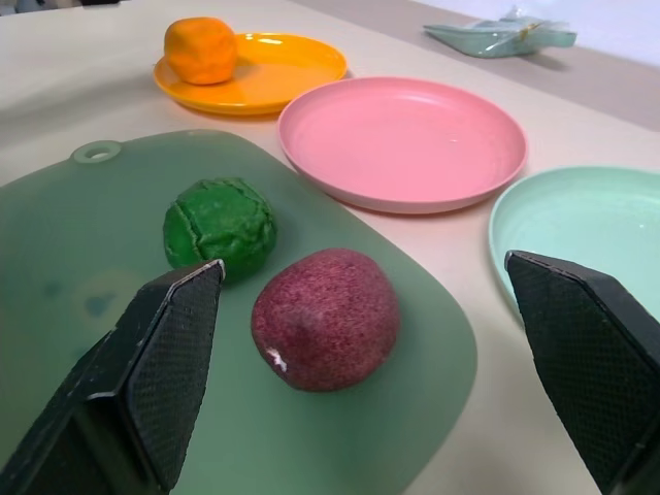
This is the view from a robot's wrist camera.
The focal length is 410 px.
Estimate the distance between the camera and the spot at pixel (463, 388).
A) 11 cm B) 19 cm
B) 19 cm
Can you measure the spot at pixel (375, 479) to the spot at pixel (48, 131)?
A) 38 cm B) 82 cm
A) 38 cm
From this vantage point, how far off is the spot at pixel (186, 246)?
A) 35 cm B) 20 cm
B) 20 cm
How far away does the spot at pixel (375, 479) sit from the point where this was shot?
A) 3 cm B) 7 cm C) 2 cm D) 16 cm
D) 16 cm
